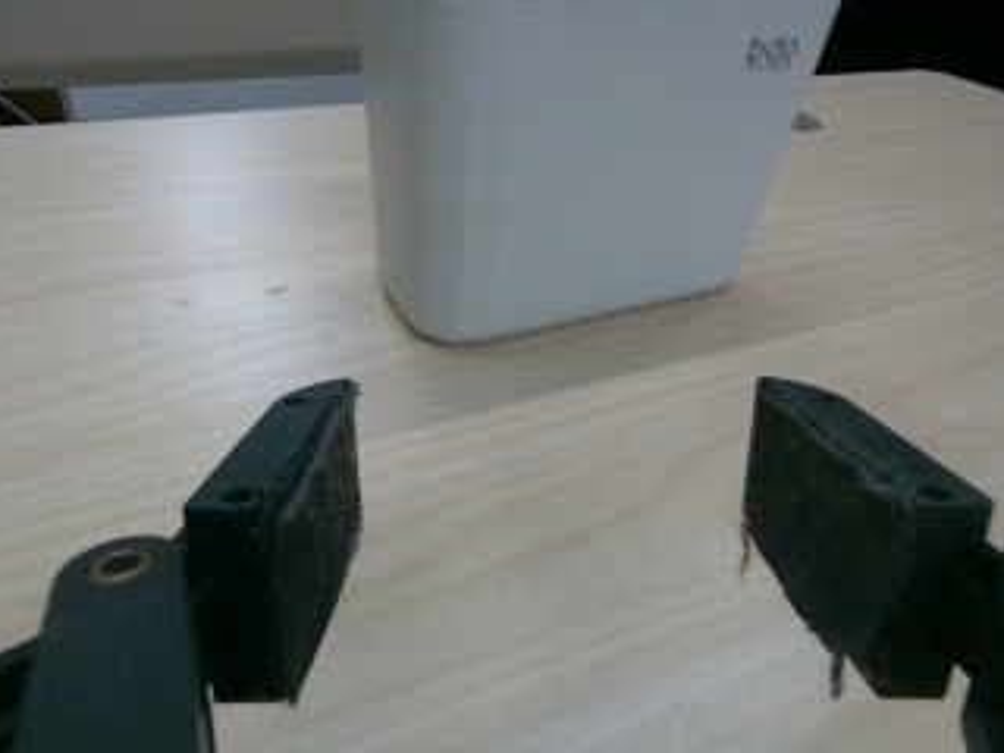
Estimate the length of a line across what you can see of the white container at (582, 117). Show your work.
Real size ≈ 13.7 cm
Edges: (374, 170), (773, 170)
Apparent size = 773 − 374 = 399 px
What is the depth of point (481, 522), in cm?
17.8
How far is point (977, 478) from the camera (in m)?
0.208
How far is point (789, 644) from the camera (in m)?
0.158
